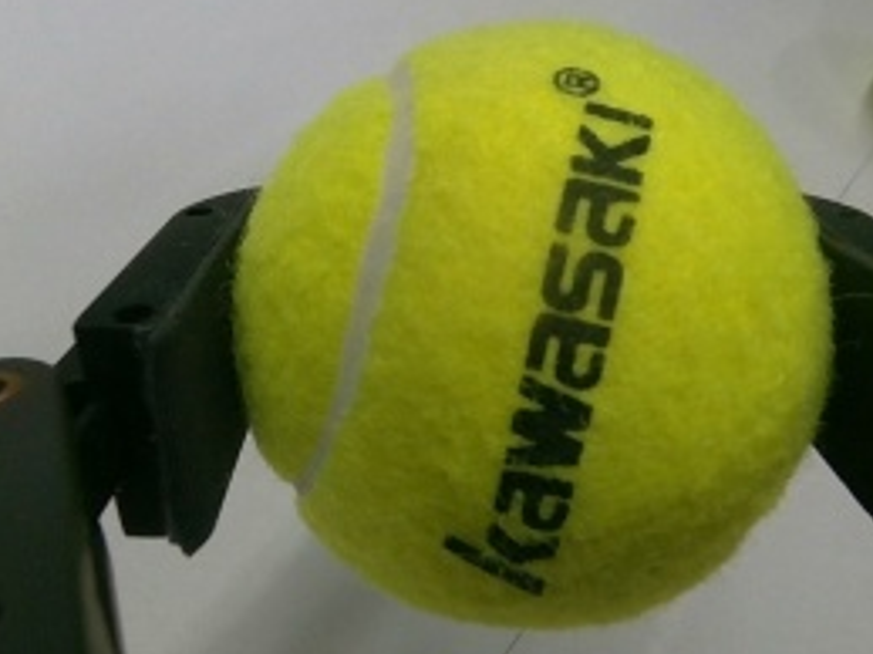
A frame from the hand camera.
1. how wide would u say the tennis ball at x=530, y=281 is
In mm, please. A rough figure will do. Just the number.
65
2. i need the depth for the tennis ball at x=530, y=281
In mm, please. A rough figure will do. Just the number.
68
